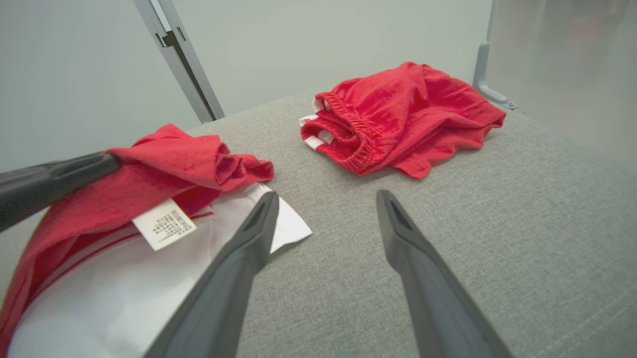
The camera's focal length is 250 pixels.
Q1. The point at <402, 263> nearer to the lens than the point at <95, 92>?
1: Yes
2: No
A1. 1: Yes

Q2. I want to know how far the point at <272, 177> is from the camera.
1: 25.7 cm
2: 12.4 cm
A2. 1: 25.7 cm

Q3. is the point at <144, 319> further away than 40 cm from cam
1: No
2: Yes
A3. 1: No

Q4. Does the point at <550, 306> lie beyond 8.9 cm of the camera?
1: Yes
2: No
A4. 1: Yes

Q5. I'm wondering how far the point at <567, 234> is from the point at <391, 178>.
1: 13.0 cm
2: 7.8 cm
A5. 1: 13.0 cm

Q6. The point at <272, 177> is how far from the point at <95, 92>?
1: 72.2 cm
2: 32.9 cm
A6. 1: 72.2 cm

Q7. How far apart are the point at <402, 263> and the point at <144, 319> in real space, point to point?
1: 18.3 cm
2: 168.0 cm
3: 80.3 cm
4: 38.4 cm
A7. 1: 18.3 cm

